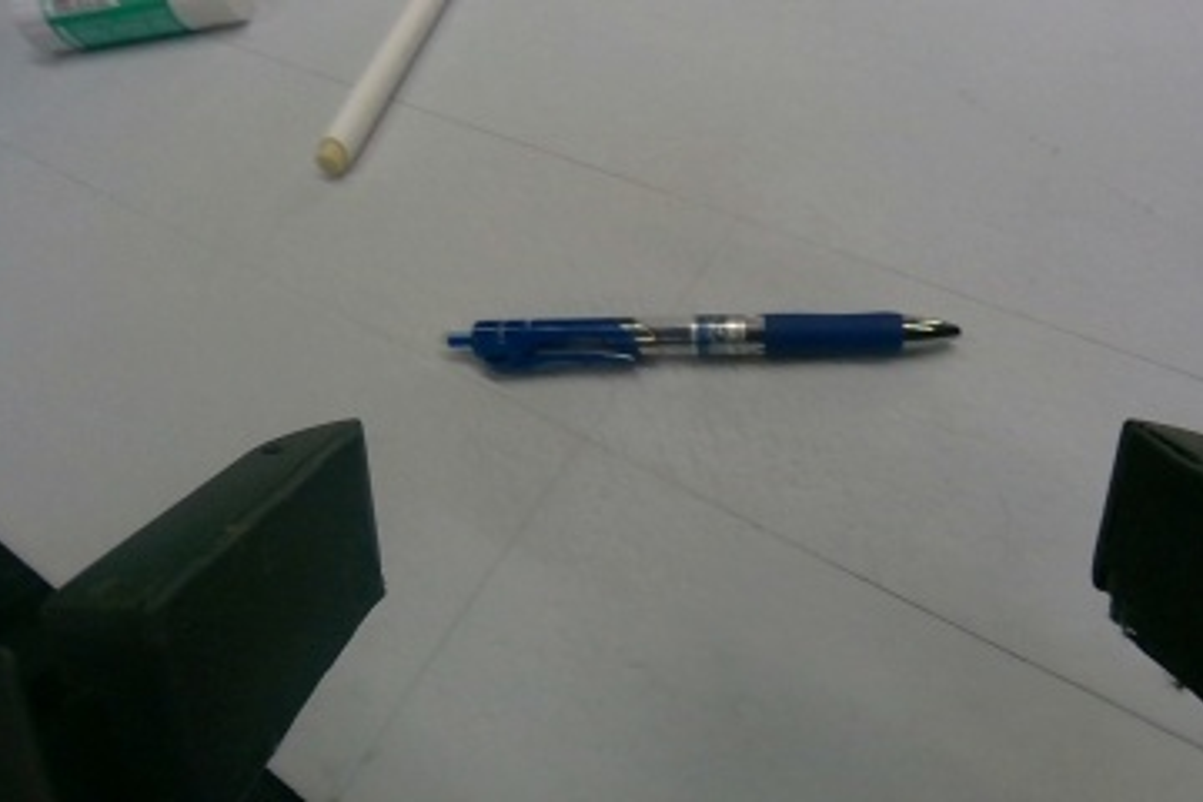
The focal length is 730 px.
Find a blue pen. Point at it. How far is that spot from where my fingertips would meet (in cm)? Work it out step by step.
Where the fingertips would meet: pixel (724, 442), depth: about 11.2 cm
Blue pen: pixel (706, 339), depth: about 21.1 cm
Ahead = object depth - fingertip depth = 21.1 - 11.2 = 9.9 cm
Right of the fingertips: about 0.3 cm
Down from the fingertips: about -2.4 cm
Distance = sqrt(ahead^2 + right^2 + down^2) = sqrt(9.9^2 + 0.3^2 + (-2.4)^2) = 10.2 cm
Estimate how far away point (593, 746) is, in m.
0.167
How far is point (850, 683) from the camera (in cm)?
16.8
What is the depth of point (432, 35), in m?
0.315
